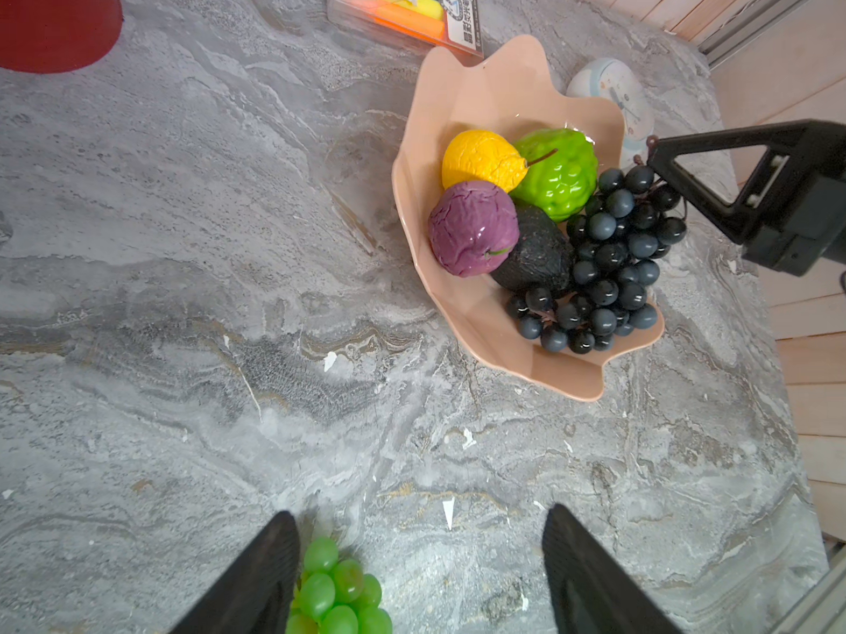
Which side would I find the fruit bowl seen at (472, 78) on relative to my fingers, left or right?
right
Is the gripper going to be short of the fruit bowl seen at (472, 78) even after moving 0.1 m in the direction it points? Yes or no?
yes
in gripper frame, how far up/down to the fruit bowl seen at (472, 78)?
up by 0.118 m
